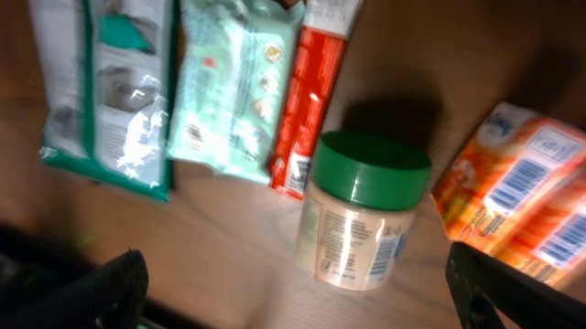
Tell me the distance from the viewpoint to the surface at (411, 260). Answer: Approximately 22.7 cm
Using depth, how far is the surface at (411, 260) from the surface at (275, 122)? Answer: Approximately 14.7 cm
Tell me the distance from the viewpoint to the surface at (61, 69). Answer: Approximately 24.6 cm
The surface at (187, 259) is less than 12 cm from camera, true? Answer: No
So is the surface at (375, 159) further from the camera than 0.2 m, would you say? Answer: No
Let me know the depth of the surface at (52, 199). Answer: Approximately 32.7 cm
